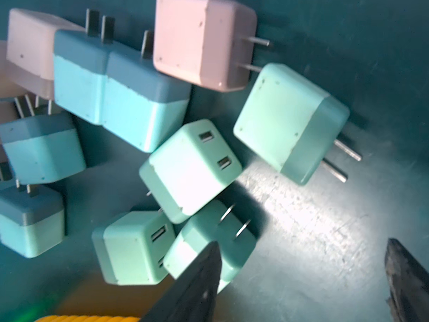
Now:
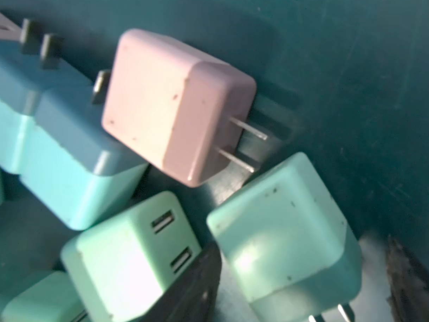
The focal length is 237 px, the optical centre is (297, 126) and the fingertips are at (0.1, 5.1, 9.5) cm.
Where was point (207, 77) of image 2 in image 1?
[220, 3]
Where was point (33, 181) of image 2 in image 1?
[112, 123]
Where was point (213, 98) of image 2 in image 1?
[227, 16]
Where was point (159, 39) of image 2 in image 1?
out of view
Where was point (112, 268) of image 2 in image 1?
[177, 171]
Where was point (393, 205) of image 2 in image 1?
[374, 81]
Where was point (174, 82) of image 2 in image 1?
[198, 13]
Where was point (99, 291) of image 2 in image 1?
[170, 191]
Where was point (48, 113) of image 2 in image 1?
[115, 66]
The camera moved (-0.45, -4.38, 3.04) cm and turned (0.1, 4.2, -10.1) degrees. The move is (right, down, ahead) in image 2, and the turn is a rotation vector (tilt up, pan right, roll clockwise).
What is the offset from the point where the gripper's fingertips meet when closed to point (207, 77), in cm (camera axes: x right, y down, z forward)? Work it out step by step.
Same point in image 1: (220, 3)
Lens distortion: small, but non-square pixels can throw off triangulation
Estimated depth ≈ 7.6 cm
Right of the camera = (x - centre x) × depth / focal length = (207 - 297) × 7.6 / 237 = -2.9 cm
Down from the camera = (y - centre y) × depth / focal length = (77 - 126) × 7.6 / 237 = -1.6 cm
From the fingertips = (right, down, depth) - fingertips = (-2.9, -1.6, 7.6) - (0.1, 5.1, 9.5) = (-3.0, -6.7, -1.9) cm
Between the fingers? no
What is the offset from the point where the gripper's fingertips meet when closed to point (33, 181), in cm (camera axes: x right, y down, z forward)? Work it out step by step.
Same point in image 1: (112, 123)
Lens distortion: small
Without the rotation = (112, 123) rotated by (-0.1, -4.2, 10.1) degrees = (86, 87)
Disparity in y = 87 - 181 = -94 px
Pixels from centre = 87 - 126 = -39 px
Depth = (focal length × move down - pixels from centre × move ahead) / disparity = (237 × (-4.38) - (-39) × 3.04) / (-94) = (-1038.06 - (-118.56)) / (-94) = -919.5 / (-94) = 9.8 cm
Right of the camera = (x - centre x) × depth / focal length = (33 - 297) × 9.8 / 237 = -10.9 cm
Down from the camera = (y - centre y) × depth / focal length = (181 - 126) × 9.8 / 237 = 2.3 cm
From the fingertips = (right, down, depth) - fingertips = (-10.9, 2.3, 9.8) - (0.1, 5.1, 9.5) = (-11.0, -2.8, 0.3) cm
Between the fingers? no
